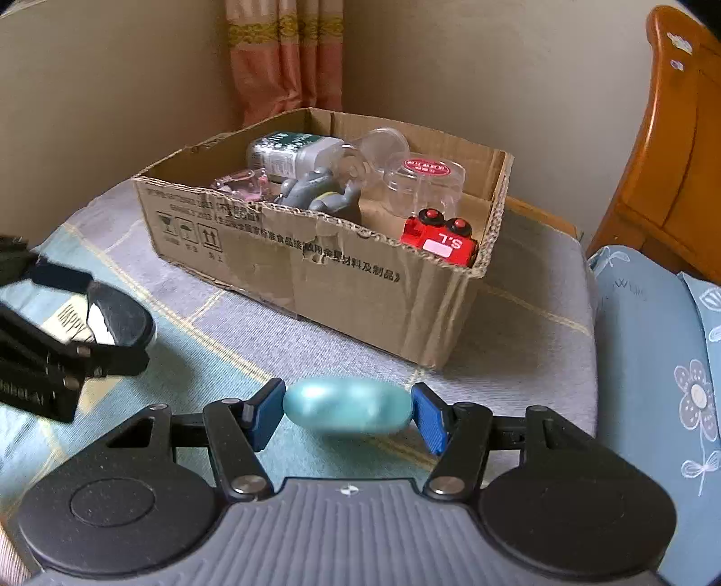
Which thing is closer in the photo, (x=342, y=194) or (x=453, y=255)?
(x=453, y=255)

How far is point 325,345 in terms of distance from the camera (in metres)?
0.207

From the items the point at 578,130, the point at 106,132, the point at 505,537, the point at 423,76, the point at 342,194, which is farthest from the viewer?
the point at 423,76

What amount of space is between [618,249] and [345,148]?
1.960 feet

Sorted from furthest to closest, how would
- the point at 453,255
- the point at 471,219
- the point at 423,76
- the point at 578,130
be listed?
1. the point at 423,76
2. the point at 578,130
3. the point at 471,219
4. the point at 453,255

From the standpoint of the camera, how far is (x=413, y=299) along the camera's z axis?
0.160 metres

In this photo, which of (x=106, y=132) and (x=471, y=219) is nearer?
(x=471, y=219)

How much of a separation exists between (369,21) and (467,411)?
38.15 inches

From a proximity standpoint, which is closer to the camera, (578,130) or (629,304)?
(629,304)

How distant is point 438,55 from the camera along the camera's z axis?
64.2 centimetres

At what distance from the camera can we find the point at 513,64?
567 millimetres

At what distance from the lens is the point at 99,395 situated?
0.547 feet

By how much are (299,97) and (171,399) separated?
0.641 metres

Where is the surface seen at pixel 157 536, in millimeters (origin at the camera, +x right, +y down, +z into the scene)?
(-30, 36, 38)

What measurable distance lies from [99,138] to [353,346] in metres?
0.617

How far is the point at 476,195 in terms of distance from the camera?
1.119ft

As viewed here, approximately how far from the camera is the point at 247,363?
19.5 cm

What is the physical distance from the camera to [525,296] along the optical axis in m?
0.251

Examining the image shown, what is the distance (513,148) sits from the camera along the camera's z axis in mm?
711

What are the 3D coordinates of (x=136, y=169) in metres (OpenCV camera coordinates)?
(-0.432, -0.283, 0.541)

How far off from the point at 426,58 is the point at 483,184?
1.978 feet

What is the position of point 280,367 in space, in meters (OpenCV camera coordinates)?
(-0.040, 0.035, 0.195)

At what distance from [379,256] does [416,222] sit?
85 mm
